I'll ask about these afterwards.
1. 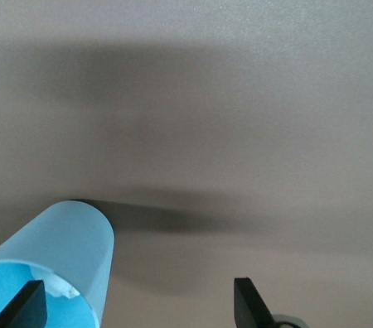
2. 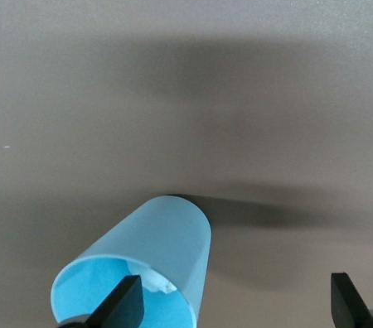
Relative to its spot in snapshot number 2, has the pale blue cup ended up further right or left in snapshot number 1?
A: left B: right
A
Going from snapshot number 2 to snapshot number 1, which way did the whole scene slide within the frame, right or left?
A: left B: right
A
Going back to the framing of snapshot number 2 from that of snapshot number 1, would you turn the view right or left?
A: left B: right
A
